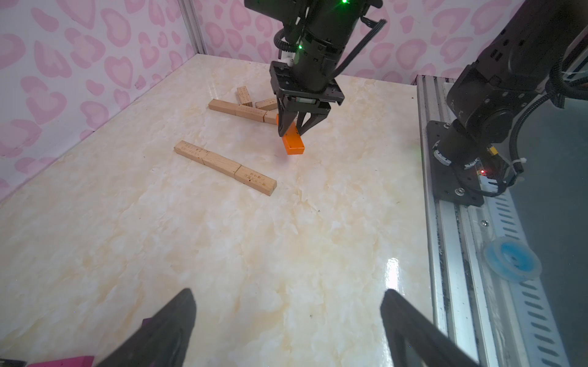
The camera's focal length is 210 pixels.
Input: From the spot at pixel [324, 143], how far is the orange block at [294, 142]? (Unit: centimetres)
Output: 10.5 centimetres
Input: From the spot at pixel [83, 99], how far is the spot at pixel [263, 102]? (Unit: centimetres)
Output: 41.3 centimetres
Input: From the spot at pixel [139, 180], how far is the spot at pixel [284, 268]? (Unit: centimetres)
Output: 31.4 centimetres
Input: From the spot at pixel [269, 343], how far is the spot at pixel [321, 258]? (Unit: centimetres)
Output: 11.6 centimetres
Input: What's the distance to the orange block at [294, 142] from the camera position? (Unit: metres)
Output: I'd say 0.355 metres.
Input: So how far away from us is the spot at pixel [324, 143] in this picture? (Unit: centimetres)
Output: That's 43.6 centimetres.
